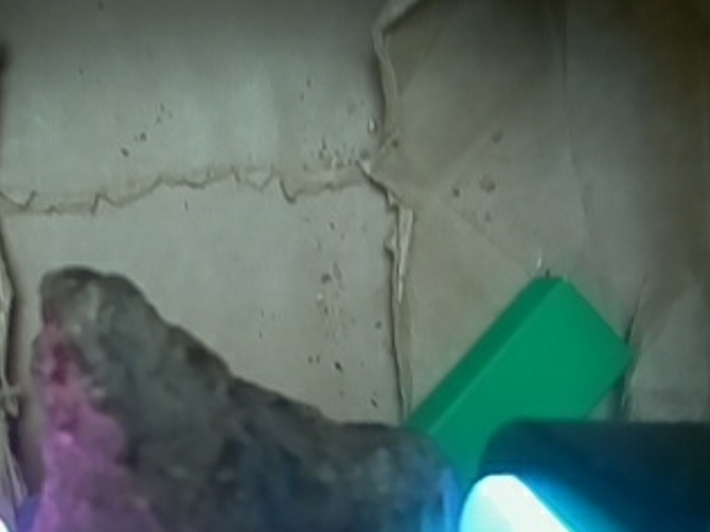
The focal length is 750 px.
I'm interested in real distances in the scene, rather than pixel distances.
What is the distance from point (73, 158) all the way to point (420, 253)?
10.3 centimetres

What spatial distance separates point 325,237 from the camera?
219 millimetres

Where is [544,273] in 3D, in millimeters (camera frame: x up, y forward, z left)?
(-2, 232, -55)

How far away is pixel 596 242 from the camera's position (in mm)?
235

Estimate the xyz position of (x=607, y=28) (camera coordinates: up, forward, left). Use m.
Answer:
(0.071, 0.233, -0.075)

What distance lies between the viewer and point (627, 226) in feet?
0.771

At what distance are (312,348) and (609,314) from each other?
0.288 feet

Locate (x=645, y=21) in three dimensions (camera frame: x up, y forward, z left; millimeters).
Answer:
(72, 231, -86)

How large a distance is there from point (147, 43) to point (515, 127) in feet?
0.359

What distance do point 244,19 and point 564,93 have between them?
97mm

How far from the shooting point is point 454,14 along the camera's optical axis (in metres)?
0.223

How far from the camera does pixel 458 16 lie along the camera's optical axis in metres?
0.223

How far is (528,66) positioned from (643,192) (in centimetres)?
5.0

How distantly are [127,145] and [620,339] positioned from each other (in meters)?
0.151

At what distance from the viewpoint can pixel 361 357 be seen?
0.220 m

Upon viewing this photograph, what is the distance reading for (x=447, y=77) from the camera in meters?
0.223

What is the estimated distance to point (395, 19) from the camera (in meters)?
0.219

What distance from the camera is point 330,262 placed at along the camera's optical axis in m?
0.219
